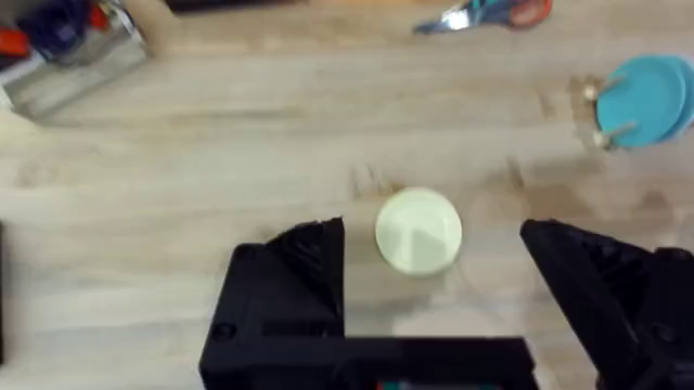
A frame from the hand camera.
[request] Estimate the true distance between the cream plate at <419, 230> and the surface at <616, 191>. Answer in meters.
[reply] 0.288
[request] I'd like to know the distance between the surface at <164, 255> and the surface at <210, 243>. Answer in meters.
[reply] 0.061
[request] Less than 0.36 metres from the camera: is that where the surface at <210, 243> is?
[reply] No.
[request] For this image, determine the depth of the cream plate at <419, 230>. Answer in meters.
[reply] 0.529
